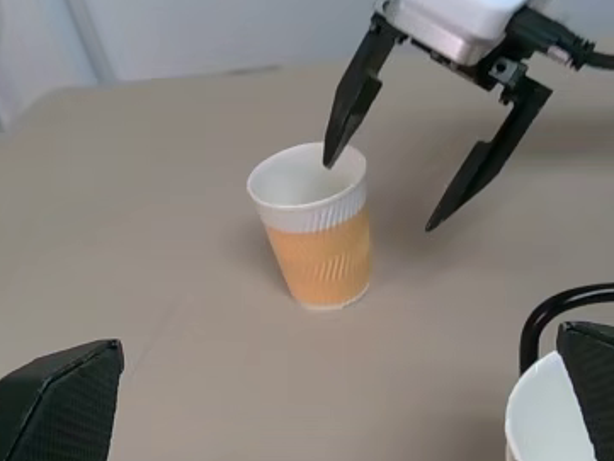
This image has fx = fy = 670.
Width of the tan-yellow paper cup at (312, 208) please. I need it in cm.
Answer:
About 6 centimeters.
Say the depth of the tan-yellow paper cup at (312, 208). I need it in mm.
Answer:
About 372 millimeters.
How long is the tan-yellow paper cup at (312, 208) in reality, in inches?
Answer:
About 4 inches.
